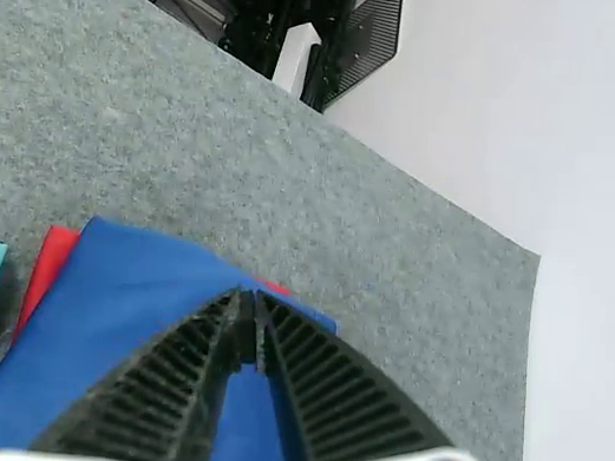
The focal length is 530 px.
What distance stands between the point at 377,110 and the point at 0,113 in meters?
0.823

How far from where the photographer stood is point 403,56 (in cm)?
108.8

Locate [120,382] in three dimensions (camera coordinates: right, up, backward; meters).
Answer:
(-0.033, -0.027, -0.095)

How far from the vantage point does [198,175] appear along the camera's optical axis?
0.411 metres

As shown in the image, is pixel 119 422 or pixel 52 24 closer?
pixel 119 422

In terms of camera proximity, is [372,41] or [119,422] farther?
[372,41]

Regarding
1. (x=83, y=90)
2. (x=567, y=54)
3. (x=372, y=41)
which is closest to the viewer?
(x=83, y=90)

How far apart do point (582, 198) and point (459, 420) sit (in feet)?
1.043

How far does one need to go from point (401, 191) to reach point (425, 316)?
0.123 metres

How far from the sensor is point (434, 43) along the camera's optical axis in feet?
3.351

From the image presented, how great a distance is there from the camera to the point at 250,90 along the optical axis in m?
0.461

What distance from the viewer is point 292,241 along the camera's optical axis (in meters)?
0.443

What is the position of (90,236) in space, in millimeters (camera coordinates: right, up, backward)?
(-130, -4, -318)

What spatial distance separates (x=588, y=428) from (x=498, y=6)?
2.290 ft

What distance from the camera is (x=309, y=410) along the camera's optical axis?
0.302ft

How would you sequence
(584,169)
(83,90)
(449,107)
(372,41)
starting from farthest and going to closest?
1. (372,41)
2. (449,107)
3. (584,169)
4. (83,90)

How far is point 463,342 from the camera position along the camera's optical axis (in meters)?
0.521

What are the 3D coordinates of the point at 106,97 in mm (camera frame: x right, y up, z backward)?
(-147, 98, -387)

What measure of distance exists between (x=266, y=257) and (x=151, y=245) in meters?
0.120

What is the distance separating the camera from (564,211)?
0.653m

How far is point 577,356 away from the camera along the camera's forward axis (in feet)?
1.865

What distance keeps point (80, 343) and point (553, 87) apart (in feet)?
2.314

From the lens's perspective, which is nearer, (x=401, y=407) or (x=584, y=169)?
(x=401, y=407)
